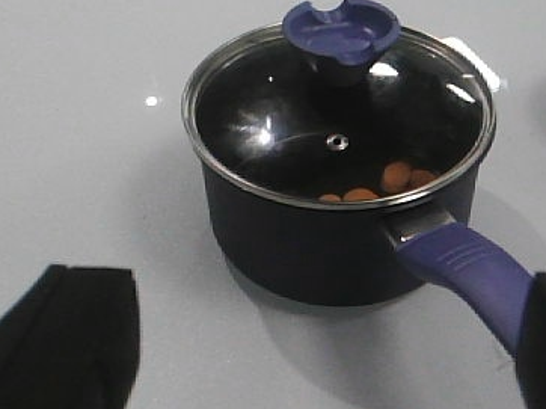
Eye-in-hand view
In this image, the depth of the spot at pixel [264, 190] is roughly 0.354 m.
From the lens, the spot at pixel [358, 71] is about 0.360 m away.
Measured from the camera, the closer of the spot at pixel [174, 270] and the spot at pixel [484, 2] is the spot at pixel [174, 270].
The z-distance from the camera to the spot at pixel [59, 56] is 0.611 m.
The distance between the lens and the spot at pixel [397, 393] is 0.377 m.
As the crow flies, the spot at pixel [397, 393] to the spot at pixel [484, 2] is 0.403 m.
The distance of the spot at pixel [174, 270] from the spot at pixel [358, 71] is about 0.165 m.
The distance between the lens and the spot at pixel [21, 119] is 0.553 m.
